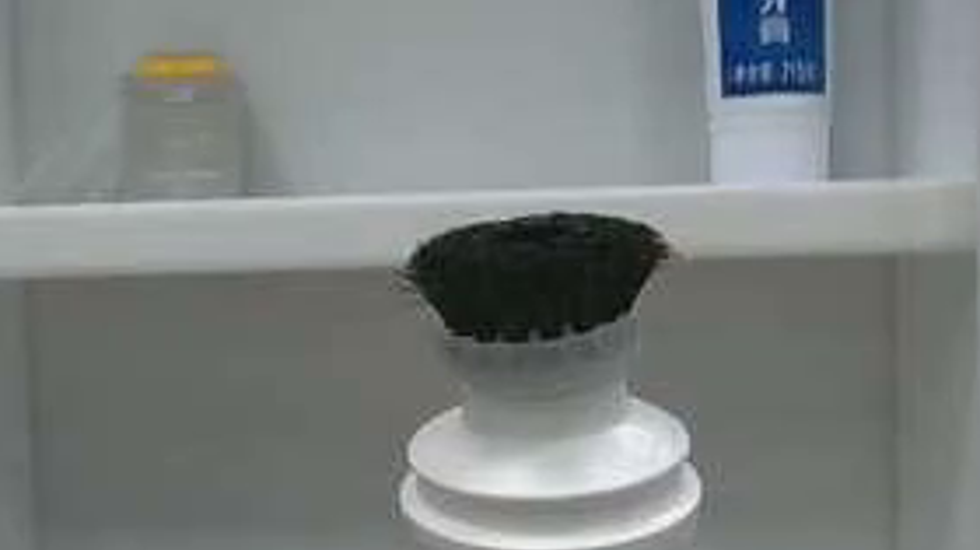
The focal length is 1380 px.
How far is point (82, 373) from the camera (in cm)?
42.7
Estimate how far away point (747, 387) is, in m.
0.420
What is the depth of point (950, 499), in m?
0.352
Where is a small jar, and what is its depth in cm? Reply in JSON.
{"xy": [180, 96], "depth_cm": 37.6}
